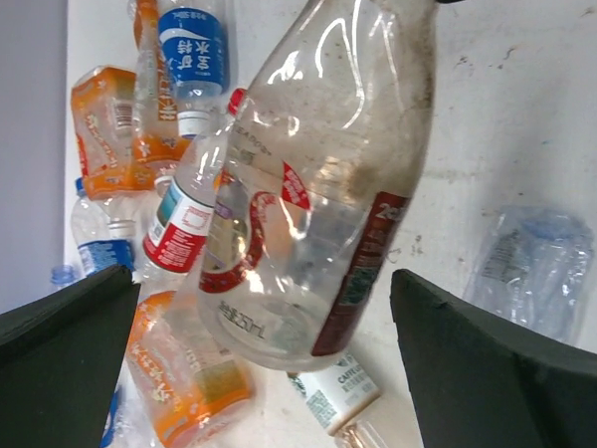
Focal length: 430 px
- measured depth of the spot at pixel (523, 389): 7 centimetres
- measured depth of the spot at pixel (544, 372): 7 centimetres
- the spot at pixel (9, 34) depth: 58 centimetres
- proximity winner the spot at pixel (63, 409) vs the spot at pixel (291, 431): the spot at pixel (63, 409)
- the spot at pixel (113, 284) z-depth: 13 centimetres
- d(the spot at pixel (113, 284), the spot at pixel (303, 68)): 8 centimetres
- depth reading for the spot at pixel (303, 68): 12 centimetres
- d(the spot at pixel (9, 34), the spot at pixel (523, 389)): 74 centimetres
